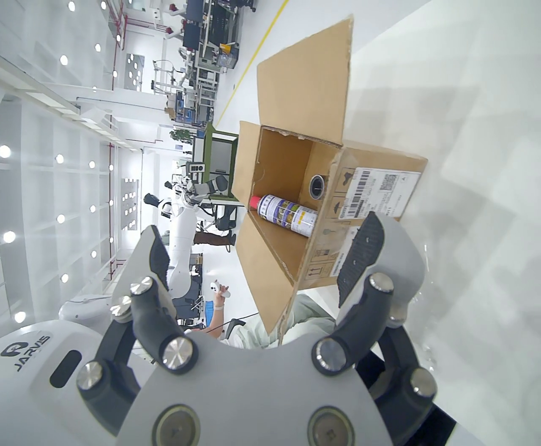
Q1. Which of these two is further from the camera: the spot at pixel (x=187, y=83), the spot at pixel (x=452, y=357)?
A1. spot at pixel (x=187, y=83)

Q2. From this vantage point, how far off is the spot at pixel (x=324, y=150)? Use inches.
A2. 19.6

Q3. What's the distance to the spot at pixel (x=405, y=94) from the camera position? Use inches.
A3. 12.2

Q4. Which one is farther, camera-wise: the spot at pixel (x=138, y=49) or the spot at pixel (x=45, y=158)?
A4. spot at pixel (x=138, y=49)

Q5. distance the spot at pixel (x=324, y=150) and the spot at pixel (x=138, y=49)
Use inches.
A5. 299.0

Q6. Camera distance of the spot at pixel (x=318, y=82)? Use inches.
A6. 9.0

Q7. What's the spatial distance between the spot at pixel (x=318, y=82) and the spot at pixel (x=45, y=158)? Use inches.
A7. 265.6

